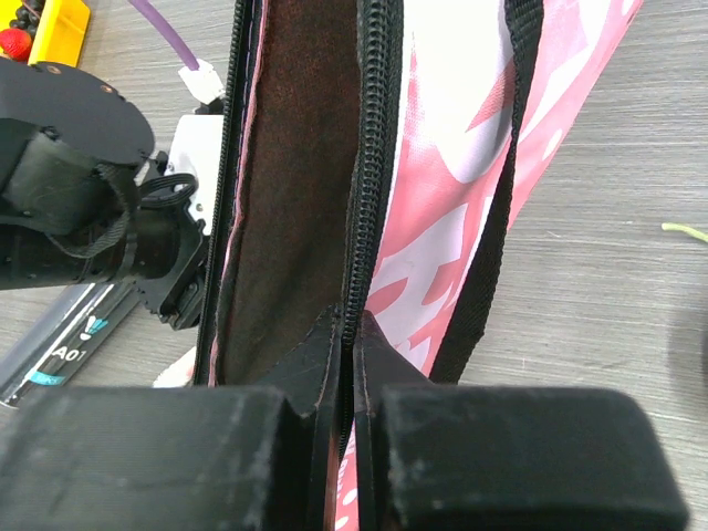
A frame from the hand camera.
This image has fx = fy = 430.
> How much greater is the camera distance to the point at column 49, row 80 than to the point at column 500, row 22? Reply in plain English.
53 millimetres, approximately.
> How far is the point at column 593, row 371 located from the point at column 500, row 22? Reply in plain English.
About 309 millimetres.
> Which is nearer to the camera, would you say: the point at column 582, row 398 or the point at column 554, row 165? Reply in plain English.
The nearer one is the point at column 582, row 398.
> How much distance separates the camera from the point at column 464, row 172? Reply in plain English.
The point at column 464, row 172 sits about 139 millimetres away.
